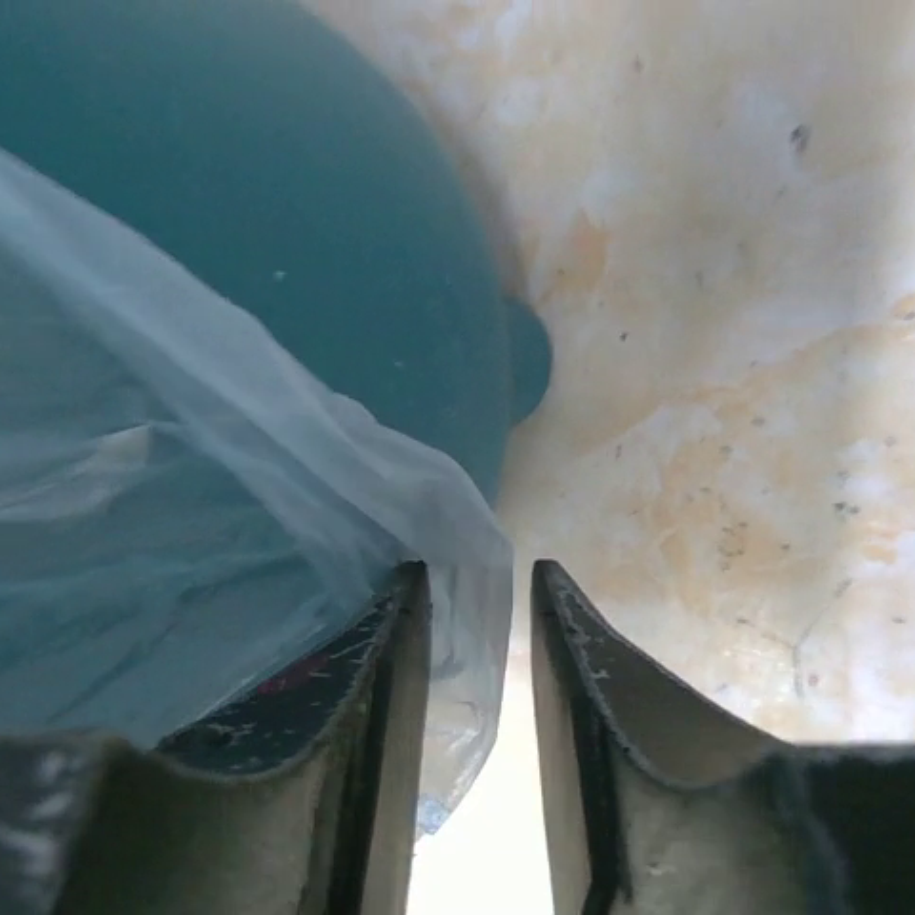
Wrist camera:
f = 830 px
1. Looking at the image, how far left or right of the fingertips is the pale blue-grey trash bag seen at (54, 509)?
My estimate is 7.6 centimetres left.
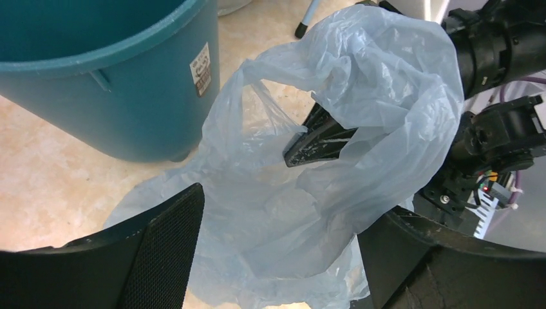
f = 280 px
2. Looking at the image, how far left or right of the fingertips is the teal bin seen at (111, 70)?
My estimate is 11.3 centimetres left.
